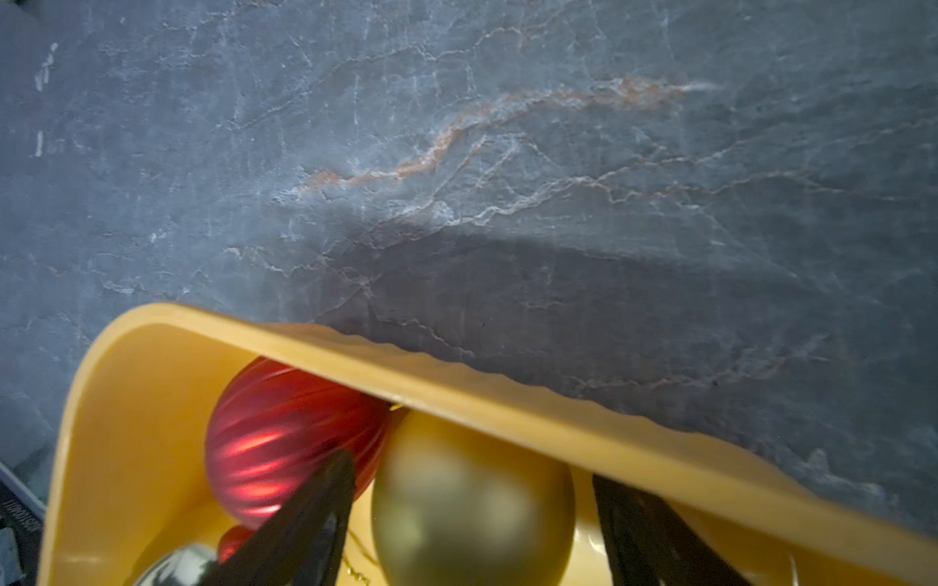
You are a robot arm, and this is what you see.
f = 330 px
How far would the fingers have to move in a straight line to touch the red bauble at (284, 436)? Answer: 5.5 cm
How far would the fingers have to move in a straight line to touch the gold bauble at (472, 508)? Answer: 1.4 cm
